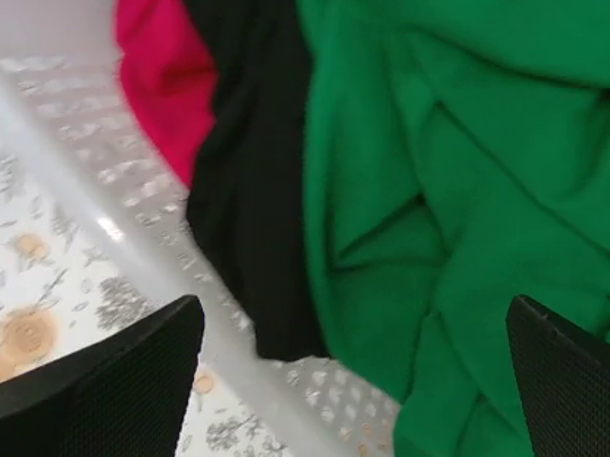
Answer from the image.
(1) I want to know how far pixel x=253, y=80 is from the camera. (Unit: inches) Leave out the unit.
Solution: 8.2
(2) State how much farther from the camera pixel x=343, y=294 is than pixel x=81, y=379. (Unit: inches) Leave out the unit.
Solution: 4.5
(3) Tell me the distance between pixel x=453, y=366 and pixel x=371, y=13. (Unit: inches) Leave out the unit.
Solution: 5.2
